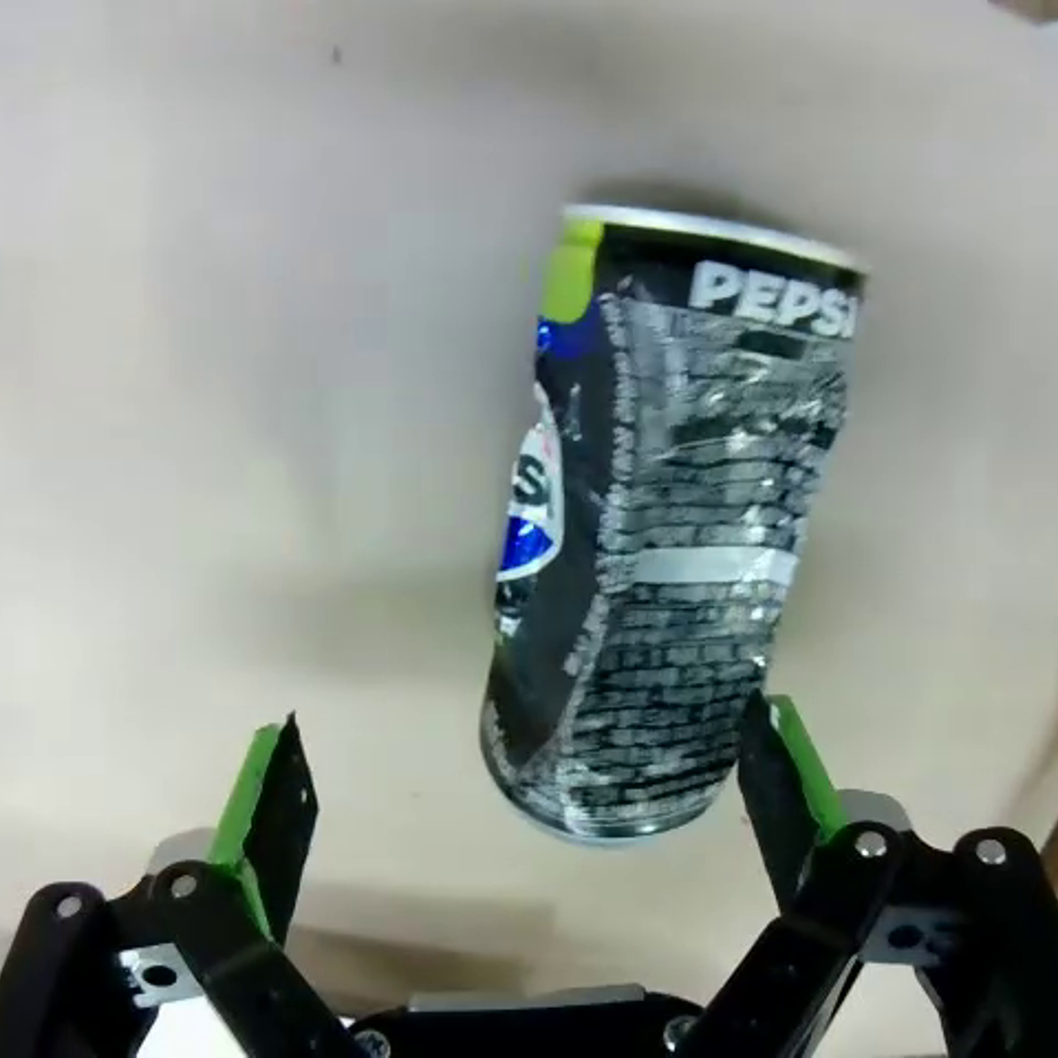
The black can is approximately 5.0 centimeters in width.
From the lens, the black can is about 10.9 centimeters away.
